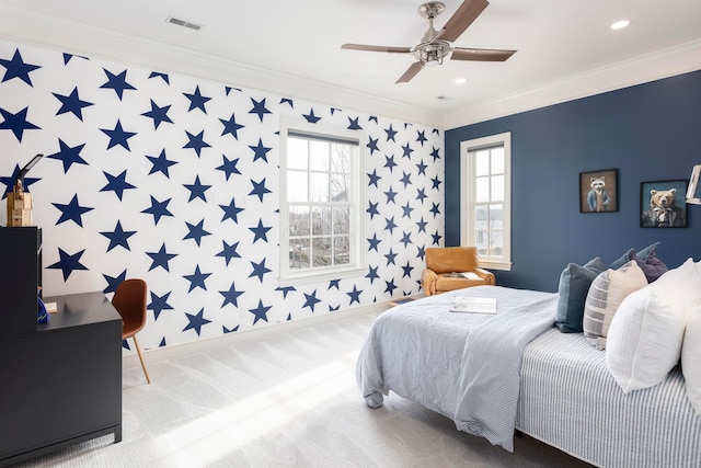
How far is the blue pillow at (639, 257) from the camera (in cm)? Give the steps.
Edges: (609, 265), (665, 266)
True size ≈ 33.3 cm
Size in the image = √((665 − 609)² + (266 − 265)²) = 56 px
Focal length ≈ 400 px
Distance from the camera = focal length × true size / size in the image = 400 × 33.3 / 56 = 237.9 cm
